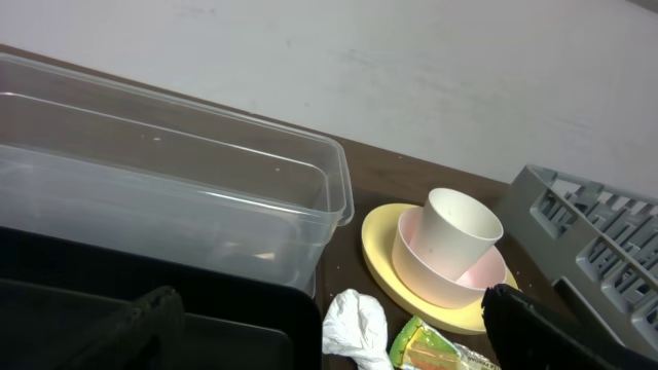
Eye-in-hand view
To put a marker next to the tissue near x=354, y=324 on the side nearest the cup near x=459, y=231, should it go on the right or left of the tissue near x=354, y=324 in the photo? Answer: right
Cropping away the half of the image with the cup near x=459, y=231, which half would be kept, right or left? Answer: left
